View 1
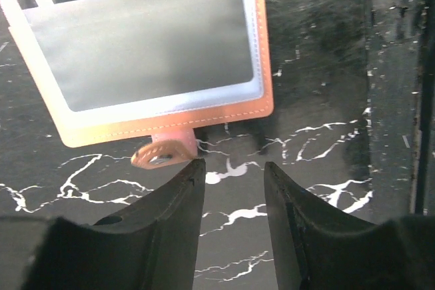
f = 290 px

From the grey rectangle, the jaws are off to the right as seen in the photo.
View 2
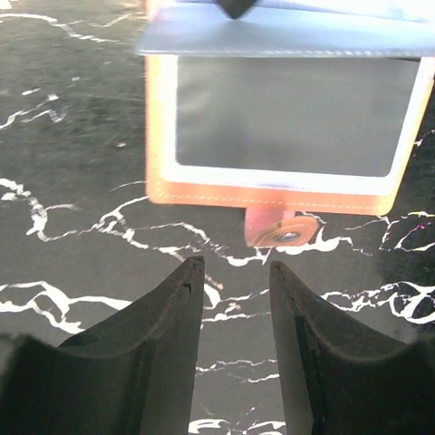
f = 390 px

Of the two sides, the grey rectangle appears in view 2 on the right.
